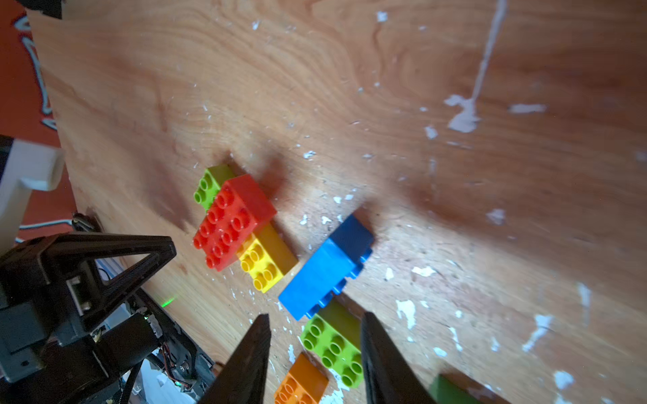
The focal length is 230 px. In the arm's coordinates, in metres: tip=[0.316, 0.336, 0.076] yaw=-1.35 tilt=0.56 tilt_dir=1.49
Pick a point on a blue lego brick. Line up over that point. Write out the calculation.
Blue lego brick: at (340, 257)
Going straight down, the gripper lands at: (349, 282)
Offset right in the image ≈ -0.004 m
Offset up in the image ≈ 0.015 m
Image right, in the arm's axes = (cos(yaw), sin(yaw)) = (cos(-1.35), sin(-1.35)) = (0.219, -0.976)
Image up, in the arm's axes = (-sin(yaw), cos(yaw)) = (0.976, 0.219)
Move = offset right × image right + offset up × image up = -0.004 × (0.219, -0.976) + 0.015 × (0.976, 0.219) = (0.014, 0.007) m
Target = tip + move = (0.316, 0.336) + (0.014, 0.007) = (0.330, 0.343) m
Distance to move = √(0.014² + 0.007²) = 0.016 m
Lined up to begin with (within 0.02 m)? 0.016 < 0.02, so yes
